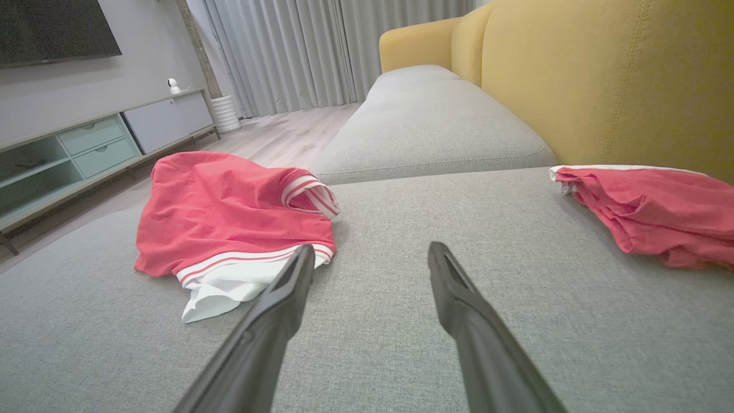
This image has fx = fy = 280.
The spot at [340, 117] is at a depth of 286.9 centimeters.
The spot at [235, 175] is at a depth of 30.6 centimeters.
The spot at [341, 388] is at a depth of 18.1 centimeters.
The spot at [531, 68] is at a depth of 75.1 centimeters.
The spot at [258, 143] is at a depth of 246.1 centimeters.
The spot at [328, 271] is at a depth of 26.7 centimeters.
